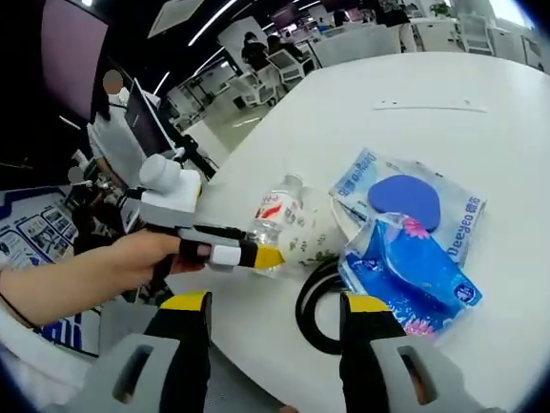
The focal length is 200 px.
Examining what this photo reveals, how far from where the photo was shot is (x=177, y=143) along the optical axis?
594 mm

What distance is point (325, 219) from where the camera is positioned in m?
0.205

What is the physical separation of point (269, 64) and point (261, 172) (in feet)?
9.698

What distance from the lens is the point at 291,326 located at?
0.213 metres

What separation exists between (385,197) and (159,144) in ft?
1.854

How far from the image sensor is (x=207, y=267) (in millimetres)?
362

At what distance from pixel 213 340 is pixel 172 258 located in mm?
146

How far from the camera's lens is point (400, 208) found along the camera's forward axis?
0.724 ft

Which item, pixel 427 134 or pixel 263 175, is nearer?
pixel 427 134

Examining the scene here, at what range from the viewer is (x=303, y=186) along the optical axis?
0.363 m

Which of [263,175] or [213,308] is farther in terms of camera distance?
[263,175]

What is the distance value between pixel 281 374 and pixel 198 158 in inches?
26.40

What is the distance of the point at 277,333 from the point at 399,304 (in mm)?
150

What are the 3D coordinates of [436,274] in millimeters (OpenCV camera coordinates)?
(152, 64, 136)

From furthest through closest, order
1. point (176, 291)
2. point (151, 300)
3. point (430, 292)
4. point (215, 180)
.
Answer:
point (151, 300), point (215, 180), point (176, 291), point (430, 292)

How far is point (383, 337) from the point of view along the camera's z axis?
0.190ft

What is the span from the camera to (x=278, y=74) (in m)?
2.612

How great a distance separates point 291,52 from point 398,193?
2.850m

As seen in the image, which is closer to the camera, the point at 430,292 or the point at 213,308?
the point at 430,292

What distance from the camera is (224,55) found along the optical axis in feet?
13.802

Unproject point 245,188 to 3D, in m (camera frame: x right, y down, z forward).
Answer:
(-0.070, -0.043, 0.471)

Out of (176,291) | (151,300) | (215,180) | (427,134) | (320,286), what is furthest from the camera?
(151,300)

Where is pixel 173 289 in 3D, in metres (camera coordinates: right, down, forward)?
(-0.221, 0.182, 0.374)
